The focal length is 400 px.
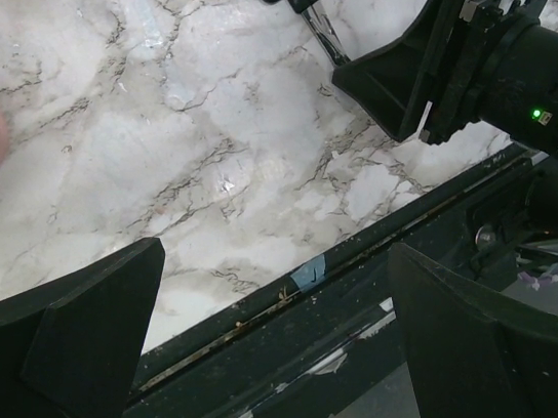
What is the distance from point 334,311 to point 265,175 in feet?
0.46

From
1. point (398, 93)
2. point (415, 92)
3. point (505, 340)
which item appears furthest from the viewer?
point (398, 93)

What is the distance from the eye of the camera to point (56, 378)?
8.5 cm

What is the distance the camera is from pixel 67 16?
0.23 meters

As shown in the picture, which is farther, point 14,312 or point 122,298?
point 122,298

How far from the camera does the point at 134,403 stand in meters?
0.30

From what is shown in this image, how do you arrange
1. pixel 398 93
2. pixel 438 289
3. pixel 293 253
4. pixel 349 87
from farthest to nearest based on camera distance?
pixel 293 253, pixel 349 87, pixel 398 93, pixel 438 289

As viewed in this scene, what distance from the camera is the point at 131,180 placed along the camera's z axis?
26.5 cm

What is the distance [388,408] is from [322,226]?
211 millimetres

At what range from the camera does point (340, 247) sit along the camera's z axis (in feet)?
1.16

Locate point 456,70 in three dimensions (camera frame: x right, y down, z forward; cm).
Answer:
(9.5, -7.4, 20.9)

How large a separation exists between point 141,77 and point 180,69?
0.084ft

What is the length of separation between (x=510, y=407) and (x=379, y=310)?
0.32 meters

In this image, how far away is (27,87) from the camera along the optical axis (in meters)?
0.23

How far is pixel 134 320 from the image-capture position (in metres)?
0.13

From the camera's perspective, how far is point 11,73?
22.8 cm

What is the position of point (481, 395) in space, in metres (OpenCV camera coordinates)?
(0.039, 0.036, 0.076)

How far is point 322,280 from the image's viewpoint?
1.175 ft

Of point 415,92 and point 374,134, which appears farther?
point 374,134

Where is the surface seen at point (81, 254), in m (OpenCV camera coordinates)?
(-0.127, 0.029, 0.260)

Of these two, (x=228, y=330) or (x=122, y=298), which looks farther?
(x=228, y=330)

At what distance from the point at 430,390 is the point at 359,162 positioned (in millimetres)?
251

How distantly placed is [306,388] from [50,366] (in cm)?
30.5
